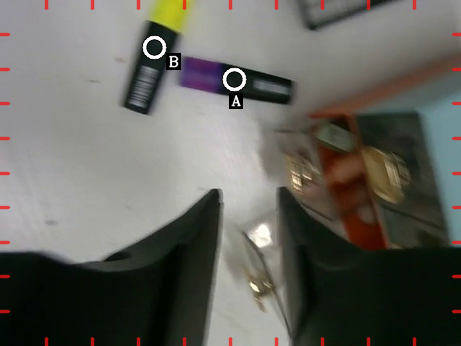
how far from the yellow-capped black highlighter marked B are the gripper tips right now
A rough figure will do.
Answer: 169 mm
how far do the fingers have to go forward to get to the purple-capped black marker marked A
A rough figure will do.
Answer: 147 mm
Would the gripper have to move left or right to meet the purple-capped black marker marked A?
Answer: left
